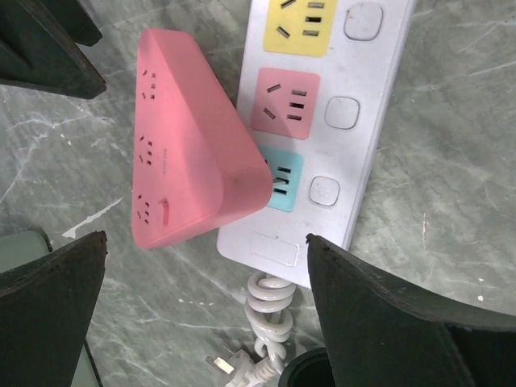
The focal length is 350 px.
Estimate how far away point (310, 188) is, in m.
0.191
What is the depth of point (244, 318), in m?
0.271
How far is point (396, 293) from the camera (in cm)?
8.2
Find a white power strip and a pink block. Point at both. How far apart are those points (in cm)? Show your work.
White power strip: pixel (347, 46), depth ~ 16.6 cm
Pink block: pixel (202, 181), depth ~ 17.6 cm
Difference in the image plane ~ 9.5 cm
Depth difference = 17.6 - 16.6 = 1.0 cm
Distance = sqrt(difference in the image plane**2 + depth difference**2) = sqrt(9.5**2 + 1.0**2) = 9.6 cm
